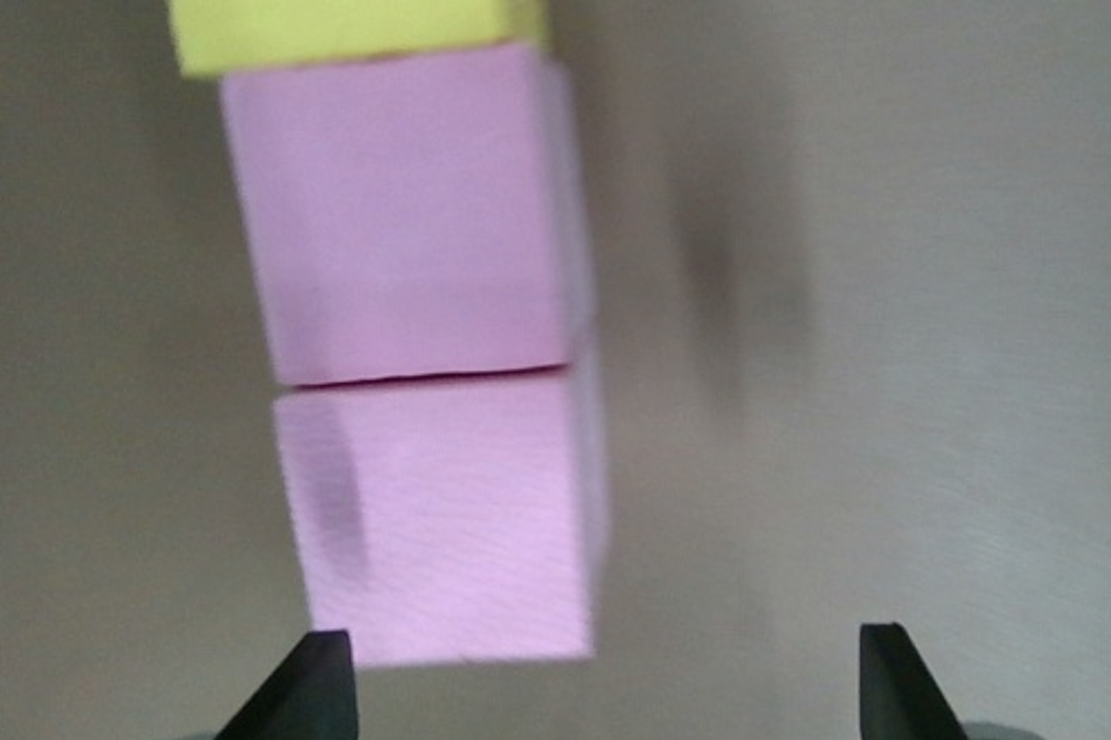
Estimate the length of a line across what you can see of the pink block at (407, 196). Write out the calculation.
Real span: about 6.0 cm
Edge pixels: (393, 59), (426, 375)
Span in the image = sqrt((426 - 393)^2 + (375 - 59)^2) = 318 px
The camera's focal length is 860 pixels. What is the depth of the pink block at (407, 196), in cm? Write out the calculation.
Distance = focal length * real span / span in the image = 860 * 6.0 / 318 = 16.2 cm
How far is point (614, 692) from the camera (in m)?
0.249
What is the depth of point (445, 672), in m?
0.251
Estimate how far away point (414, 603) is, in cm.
17.5
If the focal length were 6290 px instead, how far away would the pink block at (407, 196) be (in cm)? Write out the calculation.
Distance = focal length * real span / span in the image = 6290 * 6.0 / 318 = 118.7 cm
